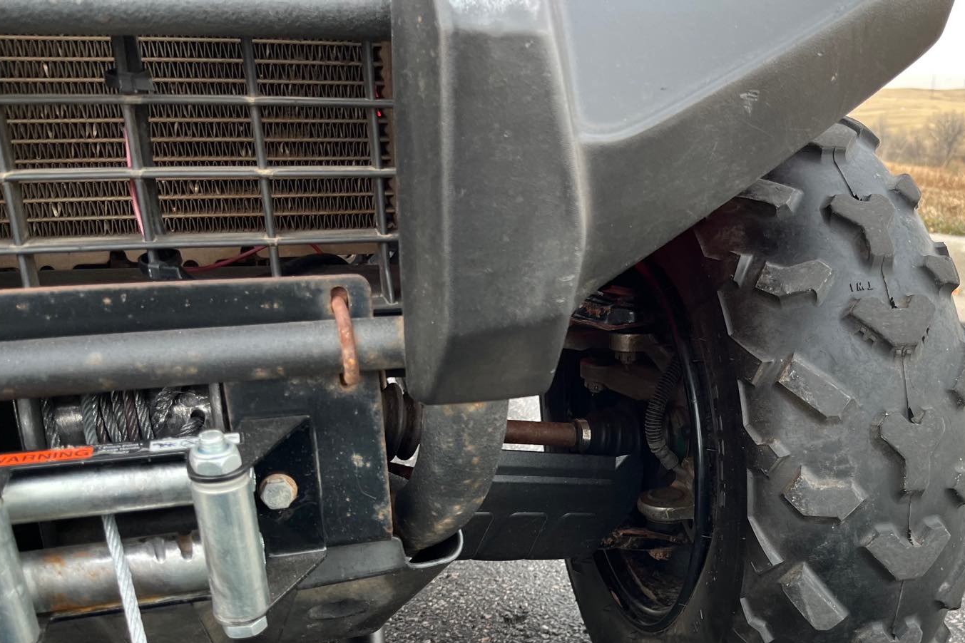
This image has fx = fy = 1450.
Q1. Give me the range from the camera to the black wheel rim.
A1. The depth is 4.3 feet.

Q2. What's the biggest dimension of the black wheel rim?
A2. 1.0 feet or so.

